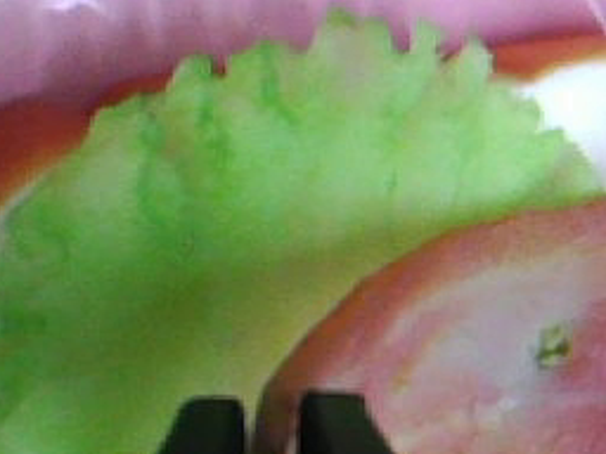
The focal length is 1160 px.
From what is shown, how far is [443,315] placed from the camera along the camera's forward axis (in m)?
0.162

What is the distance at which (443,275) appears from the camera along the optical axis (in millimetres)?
162

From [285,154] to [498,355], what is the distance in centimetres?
4.6

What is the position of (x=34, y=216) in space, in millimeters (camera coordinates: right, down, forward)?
(-30, -1, 132)

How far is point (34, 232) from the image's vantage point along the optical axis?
0.131 metres

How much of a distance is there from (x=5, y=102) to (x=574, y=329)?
87mm

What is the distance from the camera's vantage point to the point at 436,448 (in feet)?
0.543

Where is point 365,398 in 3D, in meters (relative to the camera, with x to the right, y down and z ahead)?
(0.008, 0.023, 0.156)

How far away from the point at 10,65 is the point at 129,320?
3.6cm

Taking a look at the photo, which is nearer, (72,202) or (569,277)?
(72,202)

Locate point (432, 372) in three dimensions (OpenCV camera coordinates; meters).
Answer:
(0.018, 0.020, 0.162)

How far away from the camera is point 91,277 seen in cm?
13.4

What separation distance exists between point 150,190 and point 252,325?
22 millimetres

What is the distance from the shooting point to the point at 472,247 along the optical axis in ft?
0.539

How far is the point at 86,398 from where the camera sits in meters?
0.135

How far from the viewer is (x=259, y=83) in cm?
14.1

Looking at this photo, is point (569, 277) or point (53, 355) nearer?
point (53, 355)

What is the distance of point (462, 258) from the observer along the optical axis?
16.4 centimetres

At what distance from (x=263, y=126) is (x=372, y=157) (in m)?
0.018

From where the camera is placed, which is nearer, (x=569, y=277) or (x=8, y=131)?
(x=8, y=131)

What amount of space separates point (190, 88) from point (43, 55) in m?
0.023
